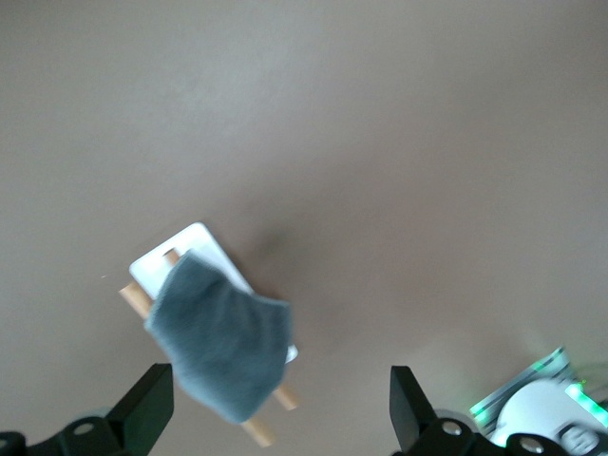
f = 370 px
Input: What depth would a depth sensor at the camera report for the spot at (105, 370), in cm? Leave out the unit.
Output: 47.8
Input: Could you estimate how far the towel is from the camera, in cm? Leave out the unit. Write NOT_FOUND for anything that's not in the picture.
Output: 38.8
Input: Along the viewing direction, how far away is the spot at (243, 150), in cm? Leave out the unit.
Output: 45.3
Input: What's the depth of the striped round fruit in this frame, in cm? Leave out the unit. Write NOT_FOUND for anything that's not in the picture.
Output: NOT_FOUND
